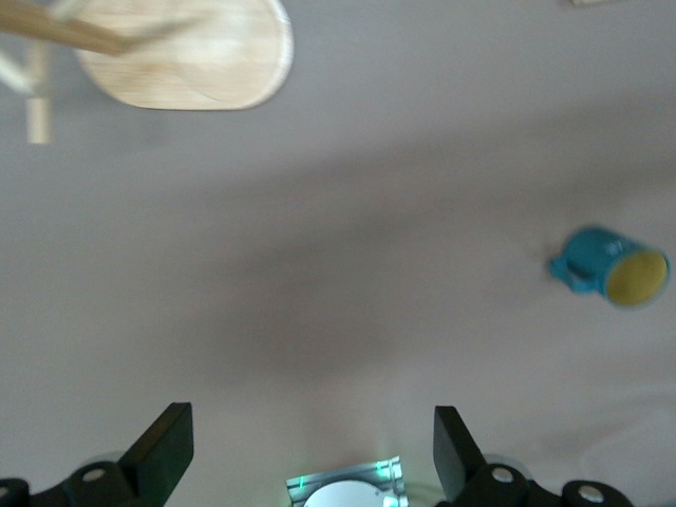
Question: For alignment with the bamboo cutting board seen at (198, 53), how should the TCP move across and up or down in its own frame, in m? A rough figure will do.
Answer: Left: 0.14m, up: 0.25m.

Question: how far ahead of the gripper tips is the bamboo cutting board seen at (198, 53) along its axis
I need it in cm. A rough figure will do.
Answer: 29cm.

